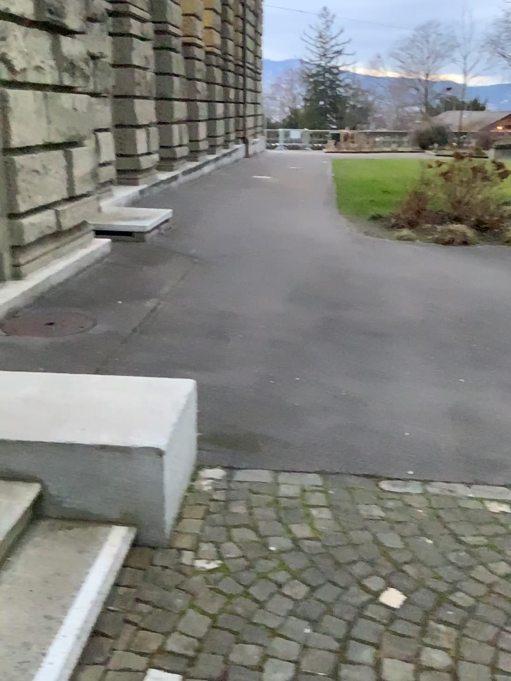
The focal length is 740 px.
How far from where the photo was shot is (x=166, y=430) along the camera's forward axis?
2727 mm

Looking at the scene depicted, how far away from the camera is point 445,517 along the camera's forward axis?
2968 millimetres

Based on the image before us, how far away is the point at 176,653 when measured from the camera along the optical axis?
2.19m

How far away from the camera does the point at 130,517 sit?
266 centimetres

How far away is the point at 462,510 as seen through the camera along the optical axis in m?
3.03

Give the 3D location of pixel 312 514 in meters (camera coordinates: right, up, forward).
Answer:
(0.23, -0.69, 2.96)

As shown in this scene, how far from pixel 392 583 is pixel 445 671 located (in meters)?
0.41

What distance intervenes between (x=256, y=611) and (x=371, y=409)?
1.82 metres

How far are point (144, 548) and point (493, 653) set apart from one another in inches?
47.1

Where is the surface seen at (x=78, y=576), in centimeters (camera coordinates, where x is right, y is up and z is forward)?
(-56, -75, 235)

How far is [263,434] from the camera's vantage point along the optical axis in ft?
12.0

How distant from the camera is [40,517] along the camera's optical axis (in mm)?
2671

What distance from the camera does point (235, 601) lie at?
2.42 m

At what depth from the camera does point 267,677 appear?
83.5 inches

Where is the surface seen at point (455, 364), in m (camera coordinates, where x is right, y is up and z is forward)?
(1.29, -0.15, 4.79)
